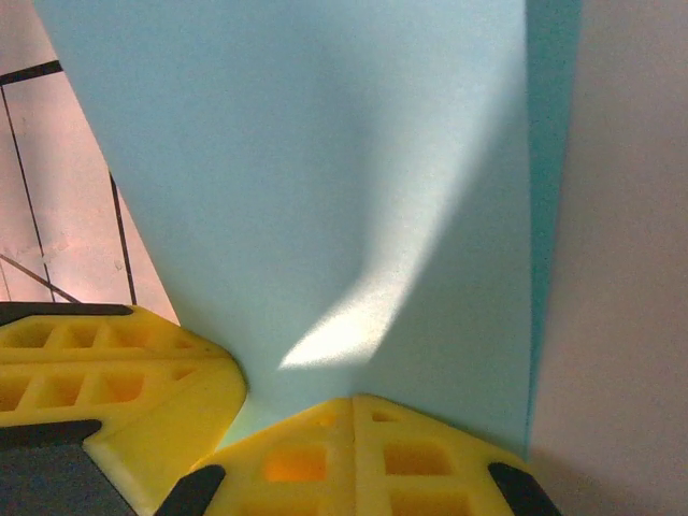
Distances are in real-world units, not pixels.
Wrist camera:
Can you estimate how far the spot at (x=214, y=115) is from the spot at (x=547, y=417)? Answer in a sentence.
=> The segment joining the spot at (x=547, y=417) and the spot at (x=214, y=115) has a length of 88 mm.
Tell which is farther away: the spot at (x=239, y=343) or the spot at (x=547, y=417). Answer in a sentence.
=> Comparing the spot at (x=239, y=343) with the spot at (x=547, y=417), the object at greater depth is the spot at (x=239, y=343).
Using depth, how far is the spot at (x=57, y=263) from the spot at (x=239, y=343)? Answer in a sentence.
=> A straight line from the spot at (x=57, y=263) to the spot at (x=239, y=343) would be 145 mm long.
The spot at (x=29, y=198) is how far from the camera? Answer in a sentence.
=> In this image, the depth of the spot at (x=29, y=198) is roughly 207 mm.
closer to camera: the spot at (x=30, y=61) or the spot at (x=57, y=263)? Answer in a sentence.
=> Of the spot at (x=30, y=61) and the spot at (x=57, y=263), the lower depth value goes to the spot at (x=30, y=61).
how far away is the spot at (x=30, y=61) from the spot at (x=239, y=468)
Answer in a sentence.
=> The direct distance between the spot at (x=239, y=468) and the spot at (x=30, y=61) works out to 180 mm.
